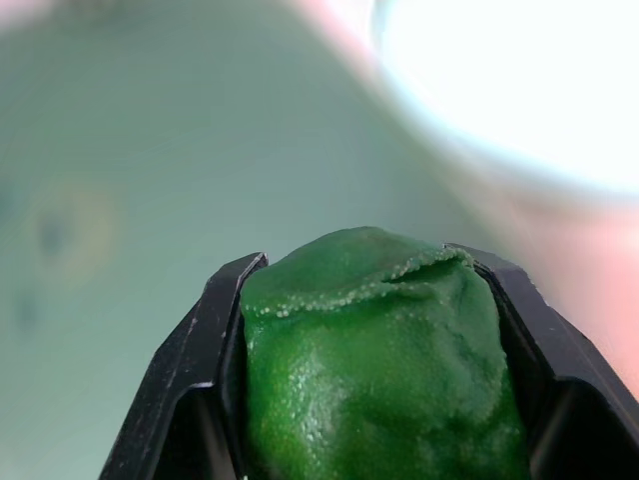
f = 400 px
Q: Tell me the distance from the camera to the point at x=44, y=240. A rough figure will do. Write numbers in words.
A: one hundred fifty-eight millimetres
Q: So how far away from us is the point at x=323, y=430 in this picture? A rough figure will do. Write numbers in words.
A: fifty-five millimetres
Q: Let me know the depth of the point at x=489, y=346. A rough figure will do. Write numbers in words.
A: sixty-three millimetres
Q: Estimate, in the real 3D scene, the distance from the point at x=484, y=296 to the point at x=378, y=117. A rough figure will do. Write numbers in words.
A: one hundred thirty-five millimetres
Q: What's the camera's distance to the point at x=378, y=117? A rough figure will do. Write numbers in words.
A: one hundred eighty-four millimetres
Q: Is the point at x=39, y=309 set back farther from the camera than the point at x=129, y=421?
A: yes
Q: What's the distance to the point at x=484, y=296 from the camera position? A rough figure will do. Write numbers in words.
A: sixty-six millimetres
